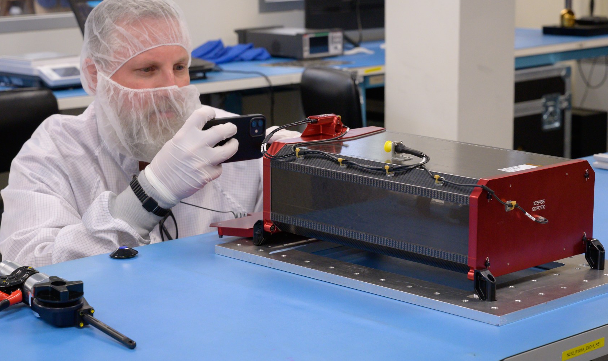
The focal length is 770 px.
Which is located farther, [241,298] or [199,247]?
[199,247]

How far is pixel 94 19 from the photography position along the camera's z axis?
1631 millimetres

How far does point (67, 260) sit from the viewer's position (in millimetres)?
1410

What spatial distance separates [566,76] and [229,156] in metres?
3.14

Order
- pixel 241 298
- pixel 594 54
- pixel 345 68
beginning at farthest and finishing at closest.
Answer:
pixel 594 54, pixel 345 68, pixel 241 298

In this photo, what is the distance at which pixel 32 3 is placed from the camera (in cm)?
355

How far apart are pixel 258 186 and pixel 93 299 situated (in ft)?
2.20

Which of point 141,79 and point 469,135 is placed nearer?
point 141,79

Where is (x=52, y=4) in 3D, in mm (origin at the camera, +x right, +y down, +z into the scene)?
(-1174, -821, 3590)

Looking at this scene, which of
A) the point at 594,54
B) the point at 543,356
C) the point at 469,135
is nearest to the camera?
the point at 543,356

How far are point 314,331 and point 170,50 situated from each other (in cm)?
82

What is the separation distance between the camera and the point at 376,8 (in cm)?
414

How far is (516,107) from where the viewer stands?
395 cm

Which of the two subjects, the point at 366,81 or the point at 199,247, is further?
the point at 366,81

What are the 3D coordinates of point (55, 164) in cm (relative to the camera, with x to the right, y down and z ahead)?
(-51, -3, 159)

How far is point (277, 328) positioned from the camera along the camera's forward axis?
1.02 m

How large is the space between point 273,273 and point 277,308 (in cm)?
15

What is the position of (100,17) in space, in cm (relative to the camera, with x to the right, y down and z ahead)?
(-43, -34, 162)

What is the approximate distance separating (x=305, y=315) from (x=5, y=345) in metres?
0.39

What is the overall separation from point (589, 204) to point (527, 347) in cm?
31

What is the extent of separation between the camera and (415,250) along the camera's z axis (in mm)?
1094

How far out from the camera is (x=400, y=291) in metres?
1.09

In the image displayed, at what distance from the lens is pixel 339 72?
8.61 ft
